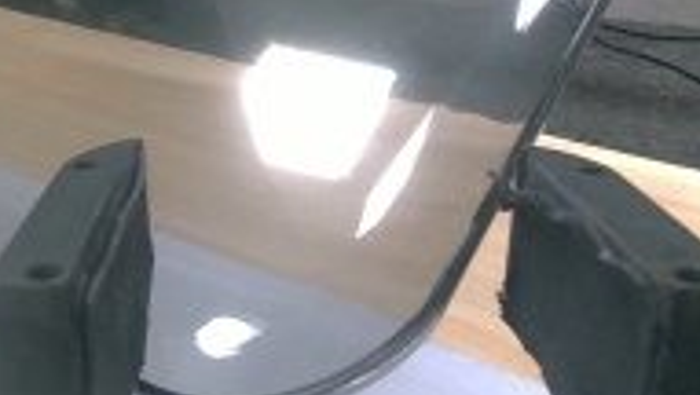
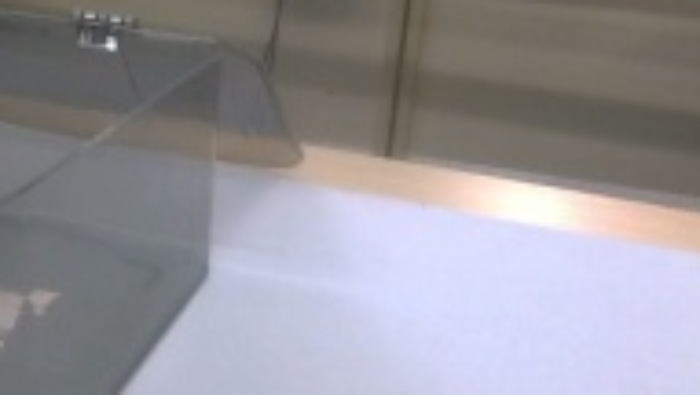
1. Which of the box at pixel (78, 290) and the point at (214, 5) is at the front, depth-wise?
the box at pixel (78, 290)
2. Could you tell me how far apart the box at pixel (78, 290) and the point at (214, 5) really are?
about 1.4m
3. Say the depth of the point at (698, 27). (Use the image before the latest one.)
about 1.4m
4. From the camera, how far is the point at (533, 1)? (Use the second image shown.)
about 1.5m
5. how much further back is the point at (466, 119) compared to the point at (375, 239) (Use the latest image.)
about 1.2m
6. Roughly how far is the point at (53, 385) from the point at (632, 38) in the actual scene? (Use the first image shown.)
about 1.4m
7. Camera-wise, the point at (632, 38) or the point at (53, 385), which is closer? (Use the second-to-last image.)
the point at (53, 385)
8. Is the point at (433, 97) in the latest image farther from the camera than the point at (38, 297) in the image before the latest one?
yes
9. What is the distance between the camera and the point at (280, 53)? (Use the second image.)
about 1.5m
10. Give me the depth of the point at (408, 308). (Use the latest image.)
about 0.3m
